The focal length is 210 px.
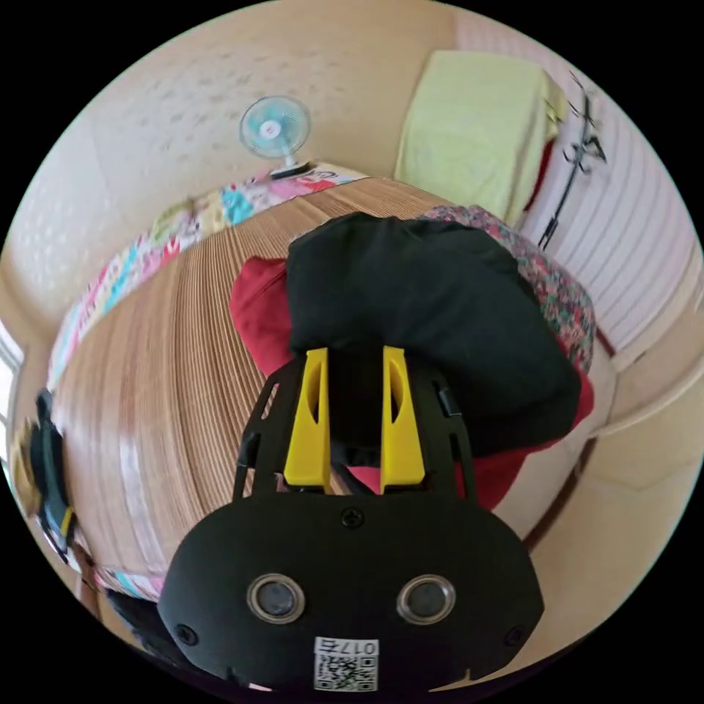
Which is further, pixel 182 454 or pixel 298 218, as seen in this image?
pixel 298 218

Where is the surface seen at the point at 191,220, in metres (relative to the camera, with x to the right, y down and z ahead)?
(-0.921, -0.795, 0.800)

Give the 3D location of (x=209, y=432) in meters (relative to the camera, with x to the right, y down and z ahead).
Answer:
(-0.237, 0.121, 0.284)

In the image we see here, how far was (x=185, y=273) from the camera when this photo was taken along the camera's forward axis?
0.520 m

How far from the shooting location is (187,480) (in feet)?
0.790

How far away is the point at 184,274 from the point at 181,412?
1.641 feet

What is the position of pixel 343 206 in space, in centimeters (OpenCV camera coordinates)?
(-2.8, -53.0, 60.1)

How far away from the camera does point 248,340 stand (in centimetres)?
22.9

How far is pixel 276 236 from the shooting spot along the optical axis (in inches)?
21.62

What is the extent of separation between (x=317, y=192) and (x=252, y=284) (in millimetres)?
772

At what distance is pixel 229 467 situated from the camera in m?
0.258

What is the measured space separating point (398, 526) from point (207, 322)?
51.6 cm

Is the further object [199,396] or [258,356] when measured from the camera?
[199,396]

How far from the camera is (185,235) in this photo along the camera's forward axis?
0.717 meters

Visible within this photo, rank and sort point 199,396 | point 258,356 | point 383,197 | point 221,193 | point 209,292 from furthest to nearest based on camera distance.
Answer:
point 221,193 → point 383,197 → point 209,292 → point 199,396 → point 258,356

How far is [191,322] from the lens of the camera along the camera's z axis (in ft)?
1.337

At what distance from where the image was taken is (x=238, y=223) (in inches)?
26.01

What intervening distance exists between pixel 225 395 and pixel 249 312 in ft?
0.561

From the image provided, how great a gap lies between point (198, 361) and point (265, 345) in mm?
256

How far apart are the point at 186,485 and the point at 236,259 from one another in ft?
1.906

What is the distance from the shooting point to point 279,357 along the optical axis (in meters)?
0.209

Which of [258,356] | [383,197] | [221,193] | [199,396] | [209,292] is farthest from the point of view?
[221,193]
